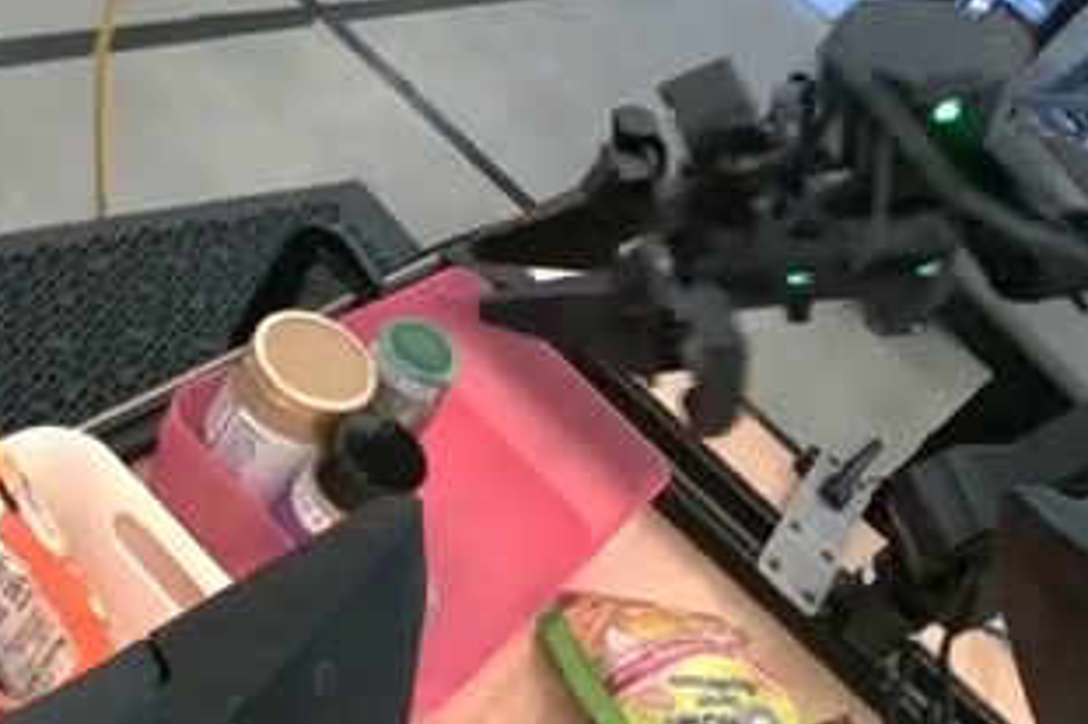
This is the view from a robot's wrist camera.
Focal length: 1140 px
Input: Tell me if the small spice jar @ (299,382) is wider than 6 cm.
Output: no
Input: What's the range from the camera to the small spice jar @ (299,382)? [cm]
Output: Roughly 48.9 cm.
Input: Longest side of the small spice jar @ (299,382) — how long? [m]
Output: It's about 0.078 m long.
